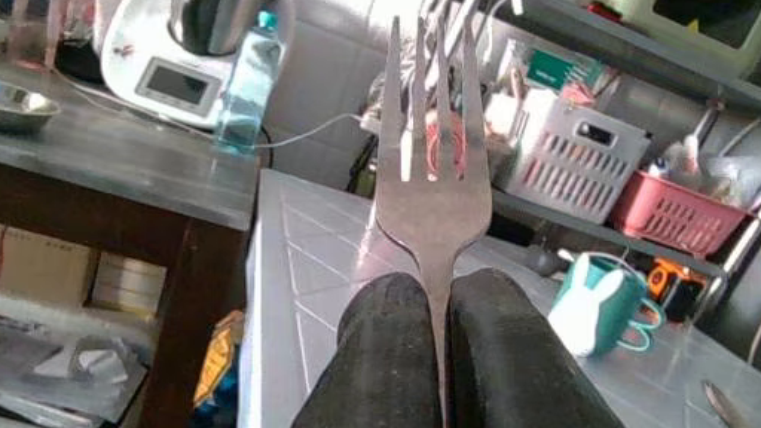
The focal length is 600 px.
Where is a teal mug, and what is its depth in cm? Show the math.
Position in the image: (602, 294)
Endpoints: (560, 288), (650, 333)
Size in the image = sqrt((650 - 560)^2 + (333 - 288)^2) = 101 px
Physical size ≈ 10.2 cm
Depth = focal length * physical size / size in the image = 600 * 10.2 / 101 = 60.6 cm
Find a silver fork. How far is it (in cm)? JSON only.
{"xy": [434, 213], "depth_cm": 11.8}
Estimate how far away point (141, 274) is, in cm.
124.0
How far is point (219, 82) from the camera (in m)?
1.064
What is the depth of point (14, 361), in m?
1.040
